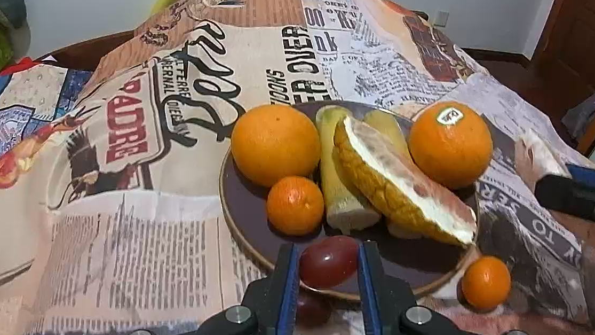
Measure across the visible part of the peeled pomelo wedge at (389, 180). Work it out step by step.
Real size ~ 10.6 cm
Edges: (334, 134), (467, 245)
Size in the image = sqrt((467 - 334)**2 + (245 - 134)**2) = 173 px
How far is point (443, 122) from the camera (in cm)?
22.3
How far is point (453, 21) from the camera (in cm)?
171.4
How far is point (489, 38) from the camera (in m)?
1.886
